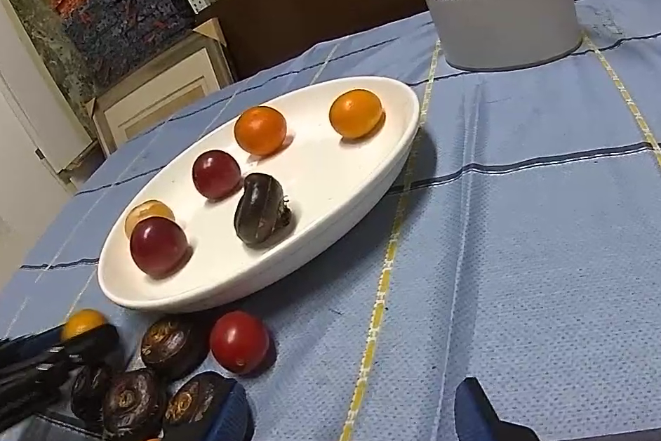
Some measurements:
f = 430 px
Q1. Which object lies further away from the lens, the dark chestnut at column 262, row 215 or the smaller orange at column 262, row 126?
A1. The smaller orange is deeper.

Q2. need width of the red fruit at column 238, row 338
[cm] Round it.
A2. I'd put it at 3 cm.

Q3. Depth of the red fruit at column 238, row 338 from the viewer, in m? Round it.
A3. I'd estimate 0.19 m.

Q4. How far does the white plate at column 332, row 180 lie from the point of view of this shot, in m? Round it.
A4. That's 0.28 m.

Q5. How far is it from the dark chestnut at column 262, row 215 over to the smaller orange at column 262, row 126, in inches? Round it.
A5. About 5 in, straight-line.

